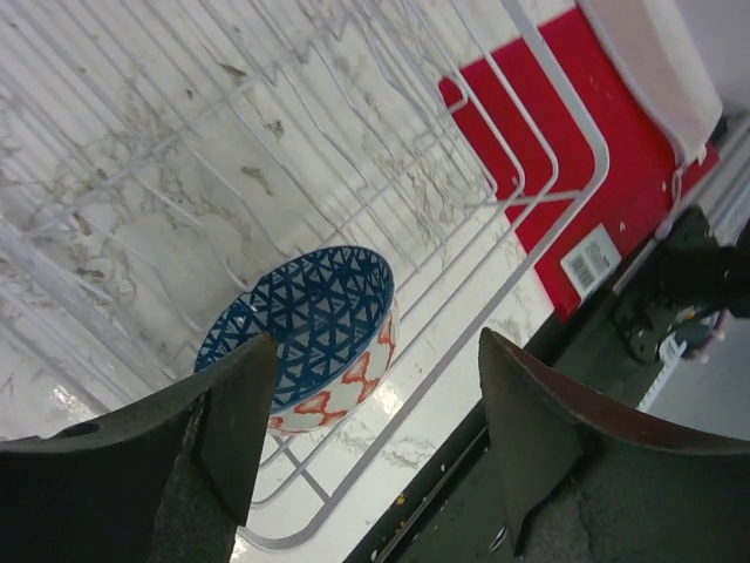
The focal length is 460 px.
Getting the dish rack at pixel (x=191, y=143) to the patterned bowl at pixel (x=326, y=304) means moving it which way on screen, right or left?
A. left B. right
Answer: B.
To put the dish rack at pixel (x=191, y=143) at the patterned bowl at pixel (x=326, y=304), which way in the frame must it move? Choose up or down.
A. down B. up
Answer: A.
